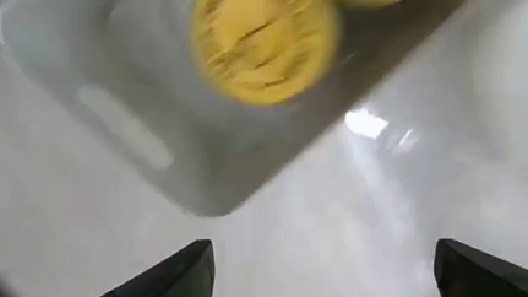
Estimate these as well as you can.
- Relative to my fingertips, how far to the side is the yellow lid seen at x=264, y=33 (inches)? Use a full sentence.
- With respect to the gripper tips, the lateral displacement of the yellow lid seen at x=264, y=33 is 0.8 inches to the left.
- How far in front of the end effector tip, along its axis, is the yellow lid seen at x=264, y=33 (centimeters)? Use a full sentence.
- The forward offset of the yellow lid seen at x=264, y=33 from the gripper's fingertips along the gripper's pointing direction is 4.8 centimeters.
